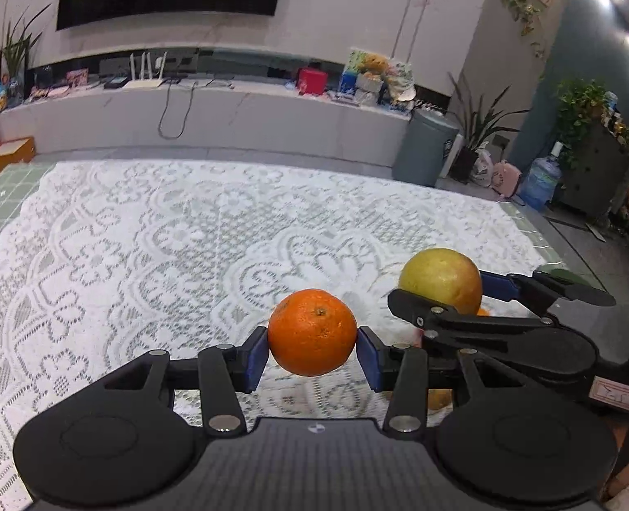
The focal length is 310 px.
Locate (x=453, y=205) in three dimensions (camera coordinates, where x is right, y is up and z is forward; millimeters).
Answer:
(265, 96, 539)

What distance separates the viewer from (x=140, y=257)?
0.936 ft

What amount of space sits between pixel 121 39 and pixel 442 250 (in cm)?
186.8

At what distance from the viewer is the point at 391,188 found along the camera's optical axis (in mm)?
525

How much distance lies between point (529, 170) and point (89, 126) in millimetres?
3000

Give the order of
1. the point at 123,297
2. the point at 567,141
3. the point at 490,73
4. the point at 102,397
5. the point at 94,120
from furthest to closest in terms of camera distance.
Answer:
the point at 567,141
the point at 490,73
the point at 94,120
the point at 123,297
the point at 102,397

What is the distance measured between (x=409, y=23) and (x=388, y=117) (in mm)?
646

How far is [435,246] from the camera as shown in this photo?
0.417 metres

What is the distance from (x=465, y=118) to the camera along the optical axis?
169.1 cm

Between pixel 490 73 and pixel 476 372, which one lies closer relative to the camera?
pixel 476 372

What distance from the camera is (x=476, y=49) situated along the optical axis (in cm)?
145.4

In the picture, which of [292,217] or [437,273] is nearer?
[437,273]

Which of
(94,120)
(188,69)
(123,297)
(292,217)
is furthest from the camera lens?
(188,69)

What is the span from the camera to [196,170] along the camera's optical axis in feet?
1.434

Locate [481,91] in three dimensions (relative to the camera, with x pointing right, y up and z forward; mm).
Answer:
(1148, 1133, 1664)

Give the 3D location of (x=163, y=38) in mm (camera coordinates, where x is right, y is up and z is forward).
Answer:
(-800, 1157, 1182)

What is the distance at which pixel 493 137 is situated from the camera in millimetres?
1960

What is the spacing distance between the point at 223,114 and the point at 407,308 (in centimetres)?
143.7

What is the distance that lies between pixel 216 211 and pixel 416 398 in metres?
0.348

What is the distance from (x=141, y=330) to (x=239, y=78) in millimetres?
1638

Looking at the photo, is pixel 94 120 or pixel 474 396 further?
pixel 94 120

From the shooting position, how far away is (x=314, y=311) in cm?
14.1

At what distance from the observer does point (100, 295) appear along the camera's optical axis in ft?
0.780
